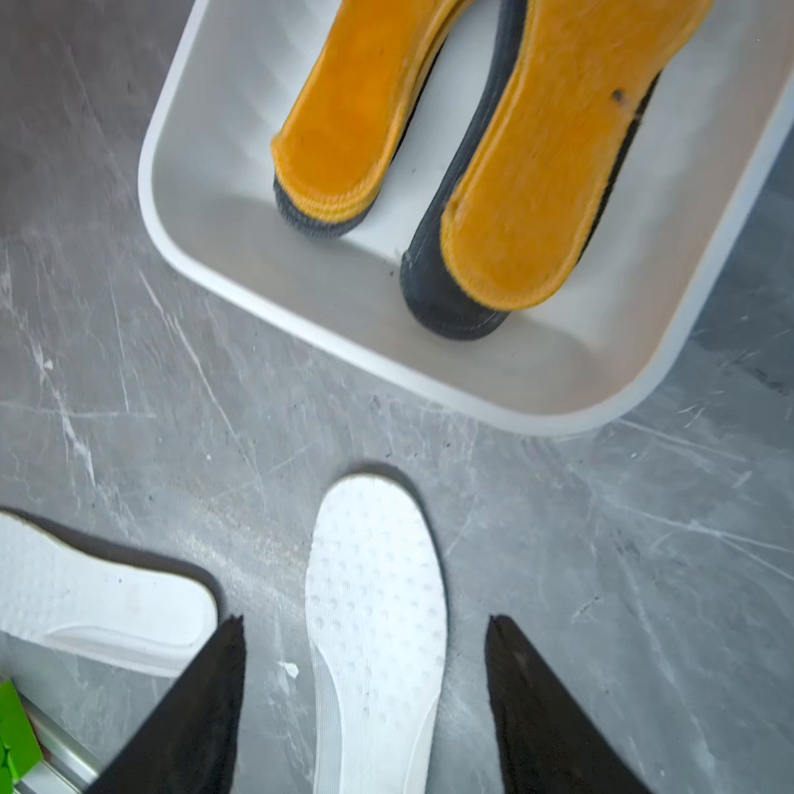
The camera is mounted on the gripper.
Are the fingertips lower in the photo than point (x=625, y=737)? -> No.
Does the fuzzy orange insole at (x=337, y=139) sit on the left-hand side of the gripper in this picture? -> Yes
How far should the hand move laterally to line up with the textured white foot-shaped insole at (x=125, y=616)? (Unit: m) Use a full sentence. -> Lining my fingers up with the textured white foot-shaped insole at (x=125, y=616) takes a sideways move of 0.155 m to the left.
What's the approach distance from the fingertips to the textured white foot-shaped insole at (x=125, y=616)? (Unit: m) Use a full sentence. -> The gripper's remaining advance to be level with the textured white foot-shaped insole at (x=125, y=616) is 0.129 m.
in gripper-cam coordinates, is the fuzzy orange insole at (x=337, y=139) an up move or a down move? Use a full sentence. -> In my own camera frame, to point at the fuzzy orange insole at (x=337, y=139) I have to go up.
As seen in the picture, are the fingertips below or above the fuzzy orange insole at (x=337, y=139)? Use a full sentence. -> In the picture, the fingertips are below the fuzzy orange insole at (x=337, y=139).
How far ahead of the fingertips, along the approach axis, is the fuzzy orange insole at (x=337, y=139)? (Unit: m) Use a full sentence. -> Along the tool axis, the fuzzy orange insole at (x=337, y=139) sits beyond the tool tip by 0.191 m.
